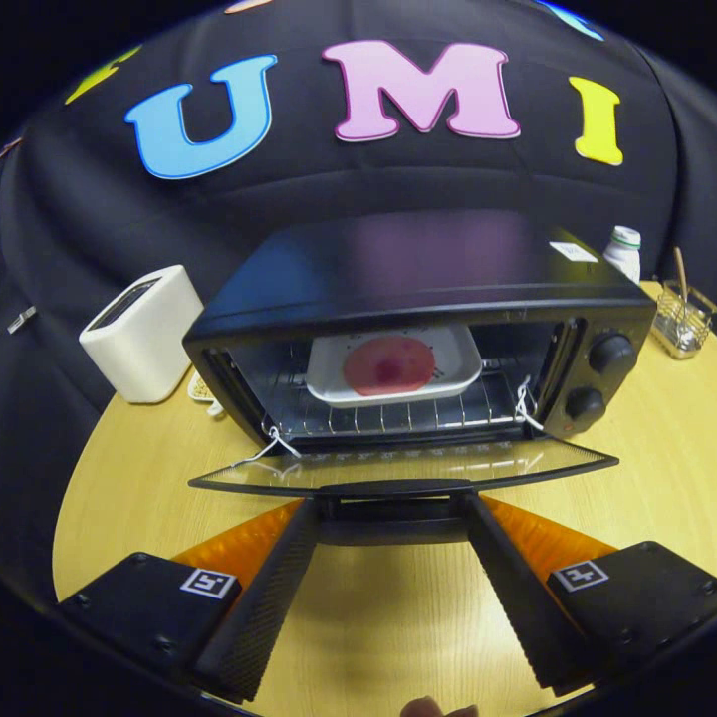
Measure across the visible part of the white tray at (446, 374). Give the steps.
Actual size ≈ 15.0 cm
Opposite edges: (304, 375), (480, 358)
Size in the image = √((480 - 304)² + (375 - 358)²) = 177 px
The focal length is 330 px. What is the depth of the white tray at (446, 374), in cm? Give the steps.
Depth = focal length · actual size / size in the image = 330 · 15.0 / 177 = 28.0 cm
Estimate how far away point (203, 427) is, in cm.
34.3
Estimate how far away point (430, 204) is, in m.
0.576
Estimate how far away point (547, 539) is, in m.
0.094
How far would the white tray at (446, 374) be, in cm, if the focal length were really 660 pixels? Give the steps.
Depth = focal length · actual size / size in the image = 660 · 15.0 / 177 = 55.9 cm
